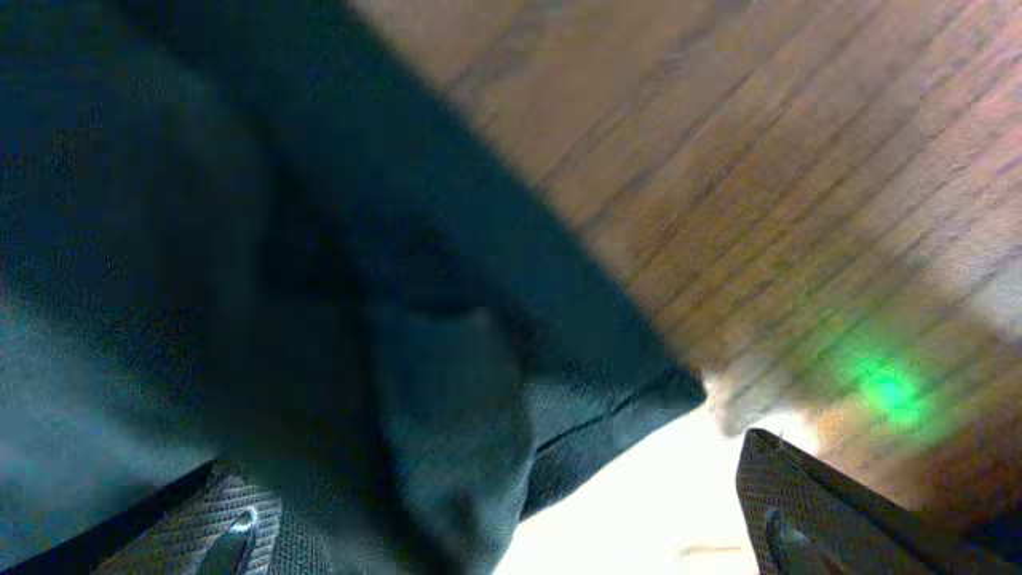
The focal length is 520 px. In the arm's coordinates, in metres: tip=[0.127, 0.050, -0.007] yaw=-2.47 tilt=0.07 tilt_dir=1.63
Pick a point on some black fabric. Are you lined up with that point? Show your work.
Black fabric: at (304, 296)
Spot straight below the gripper: (505, 475)
Offset right in the image ≈ -0.034 m
Offset up in the image ≈ 0.033 m
Image right, in the arm's axes = (cos(yaw), sin(yaw)) = (cos(-2.47), sin(-2.47)) = (-0.783, -0.622)
Image up, in the arm's axes = (-sin(yaw), cos(yaw)) = (0.622, -0.783)
Move = offset right × image right + offset up × image up = -0.034 × (-0.783, -0.622) + 0.033 × (0.622, -0.783) = (0.047, -0.005) m
Goal = tip + move = (0.127, 0.050) + (0.047, -0.005) = (0.174, 0.045) m
Distance to move = √(0.047² + (-0.005)²) = 0.047 m
Lined up (within 0.02 m)? 0.047 ≥ 0.02, so no
